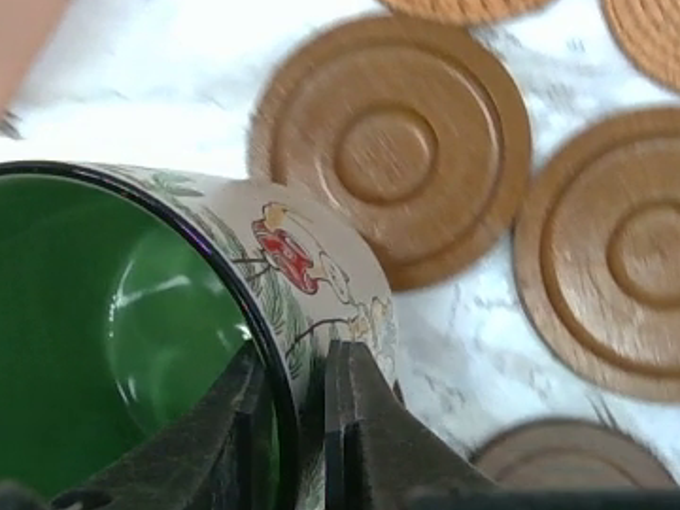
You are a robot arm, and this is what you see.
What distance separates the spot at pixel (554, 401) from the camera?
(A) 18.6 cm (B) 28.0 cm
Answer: B
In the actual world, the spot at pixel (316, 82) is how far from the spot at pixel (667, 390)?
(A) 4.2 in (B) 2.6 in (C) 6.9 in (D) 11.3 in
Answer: C
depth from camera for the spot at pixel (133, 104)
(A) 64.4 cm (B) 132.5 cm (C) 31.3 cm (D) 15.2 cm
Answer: C
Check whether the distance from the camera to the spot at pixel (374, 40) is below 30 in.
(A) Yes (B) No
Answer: A
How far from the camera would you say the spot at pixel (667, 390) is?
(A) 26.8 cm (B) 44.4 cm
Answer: A
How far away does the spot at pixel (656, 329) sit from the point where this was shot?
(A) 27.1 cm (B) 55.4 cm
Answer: A
